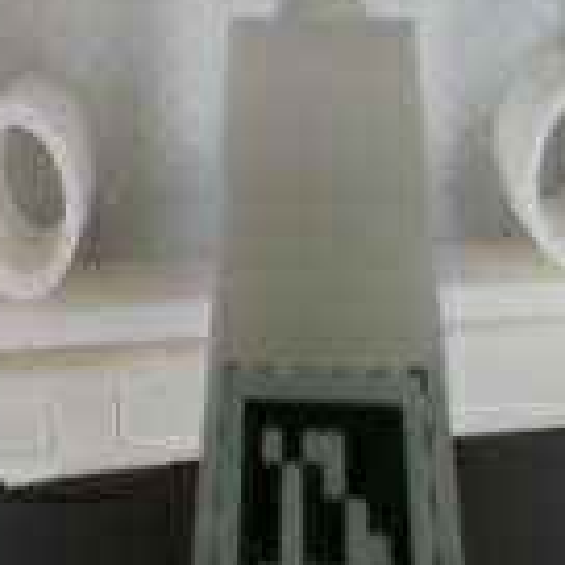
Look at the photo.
The spot at pixel (218, 35) is at a depth of 207 mm.
Depth comparison of the spot at pixel (184, 18) and the spot at pixel (500, 513): the farther is the spot at pixel (500, 513).
From the spot at pixel (500, 513) to the spot at pixel (218, 35) it is 146 mm.
The Euclidean distance from the spot at pixel (118, 276) to the spot at pixel (130, 442) measures 30 mm.
Along the camera's viewing axis, the spot at pixel (130, 442) is 204 mm out.
Along the camera's viewing axis, the spot at pixel (159, 27) is 205 mm out.
The z-distance from the camera to the spot at pixel (14, 417) is 200 mm.
The spot at pixel (184, 18) lies at a distance from the spot at pixel (14, 417) of about 87 mm.
